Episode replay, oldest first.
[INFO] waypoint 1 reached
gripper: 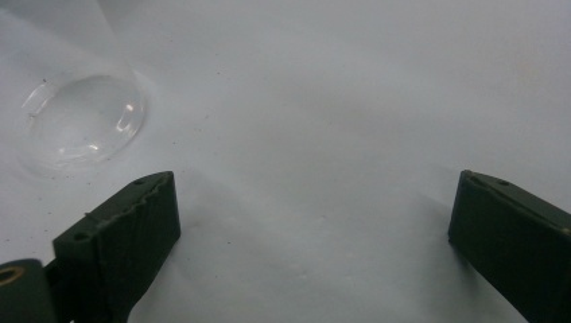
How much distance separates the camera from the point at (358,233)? 99 millimeters
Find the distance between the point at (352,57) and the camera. 136 millimeters
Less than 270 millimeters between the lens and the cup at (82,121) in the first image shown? yes
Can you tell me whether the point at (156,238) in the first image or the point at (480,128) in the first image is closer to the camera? the point at (156,238) in the first image
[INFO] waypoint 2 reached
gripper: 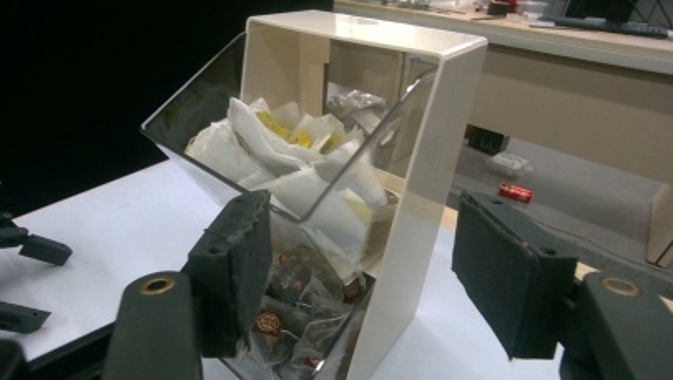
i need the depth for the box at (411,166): 186 millimeters
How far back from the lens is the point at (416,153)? 183 millimeters
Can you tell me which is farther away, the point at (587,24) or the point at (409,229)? the point at (587,24)
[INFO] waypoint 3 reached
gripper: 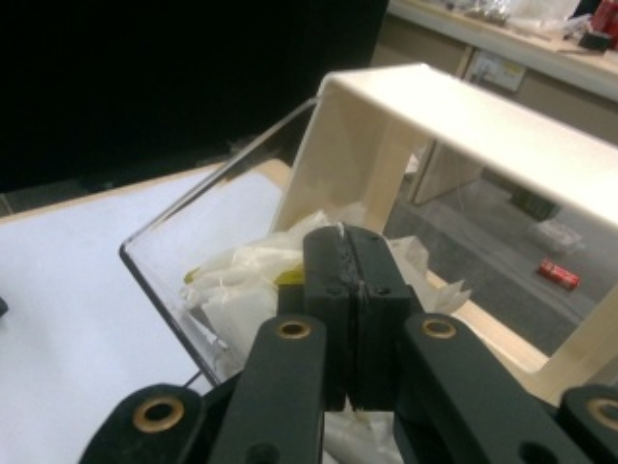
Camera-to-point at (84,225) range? 430 millimeters
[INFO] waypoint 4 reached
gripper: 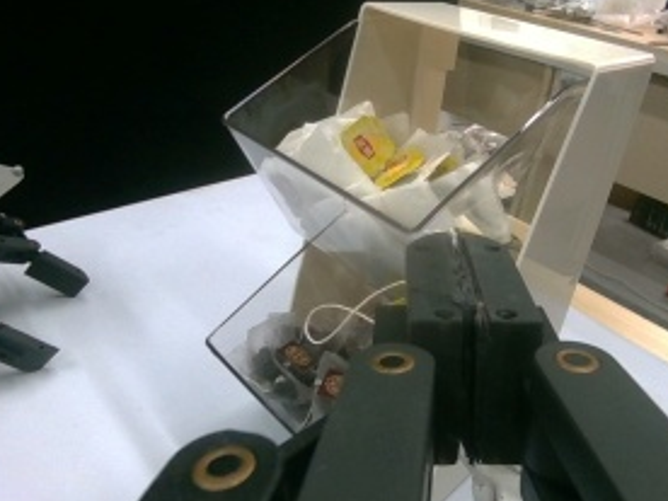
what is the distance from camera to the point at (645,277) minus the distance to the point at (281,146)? 1339 millimeters
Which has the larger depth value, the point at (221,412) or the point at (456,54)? the point at (221,412)
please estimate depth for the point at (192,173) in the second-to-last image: 544 millimeters
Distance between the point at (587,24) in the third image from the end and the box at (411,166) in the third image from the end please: 1593 millimeters
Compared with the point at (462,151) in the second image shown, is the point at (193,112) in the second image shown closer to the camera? yes
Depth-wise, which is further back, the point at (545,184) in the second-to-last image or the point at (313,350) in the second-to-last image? the point at (545,184) in the second-to-last image
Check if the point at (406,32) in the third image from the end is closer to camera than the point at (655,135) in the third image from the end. yes
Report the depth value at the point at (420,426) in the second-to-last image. 72 millimeters
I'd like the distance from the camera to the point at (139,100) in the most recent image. 866 millimeters
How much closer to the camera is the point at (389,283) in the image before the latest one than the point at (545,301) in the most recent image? 186 millimeters
